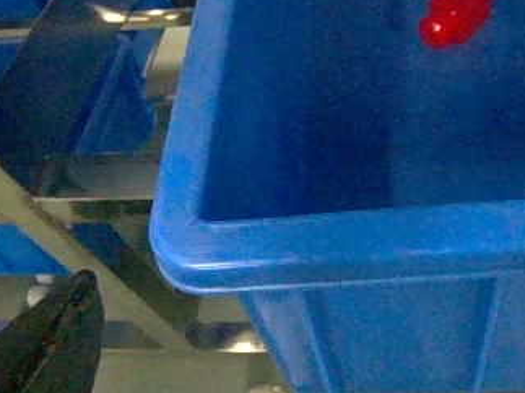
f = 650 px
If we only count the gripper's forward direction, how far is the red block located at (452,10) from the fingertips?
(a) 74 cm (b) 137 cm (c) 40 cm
(c)
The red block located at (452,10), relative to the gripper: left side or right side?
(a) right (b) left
(a)
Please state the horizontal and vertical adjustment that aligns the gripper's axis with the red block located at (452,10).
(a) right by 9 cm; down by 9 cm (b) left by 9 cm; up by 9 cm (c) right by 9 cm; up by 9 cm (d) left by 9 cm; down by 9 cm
(a)
